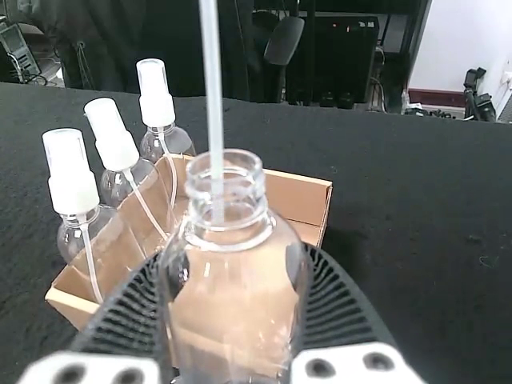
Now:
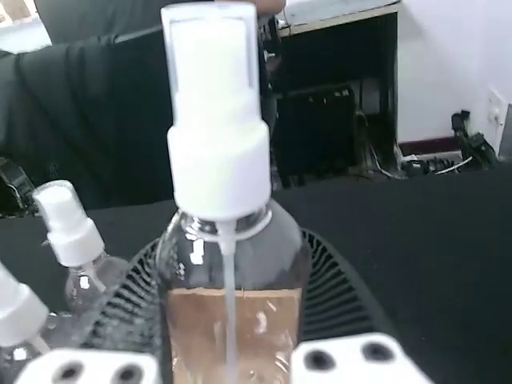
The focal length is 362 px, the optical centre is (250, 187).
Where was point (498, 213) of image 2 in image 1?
[476, 160]
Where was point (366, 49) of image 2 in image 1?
out of view
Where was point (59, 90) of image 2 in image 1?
out of view
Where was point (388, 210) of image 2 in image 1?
[388, 142]
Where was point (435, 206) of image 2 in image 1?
[427, 146]
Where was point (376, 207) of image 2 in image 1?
[379, 138]
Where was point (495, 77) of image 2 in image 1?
out of view
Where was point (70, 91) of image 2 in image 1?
out of view
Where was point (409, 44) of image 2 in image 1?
out of view
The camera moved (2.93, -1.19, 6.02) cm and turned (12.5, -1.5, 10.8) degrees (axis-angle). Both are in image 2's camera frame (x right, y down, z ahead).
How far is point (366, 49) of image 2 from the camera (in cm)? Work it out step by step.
Match in image 1: out of view, so can't triangulate
Depth by eye ≈ 147.8 cm
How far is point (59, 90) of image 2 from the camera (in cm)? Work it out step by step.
Match in image 1: out of view, so can't triangulate
Depth by eye ≈ 61.7 cm
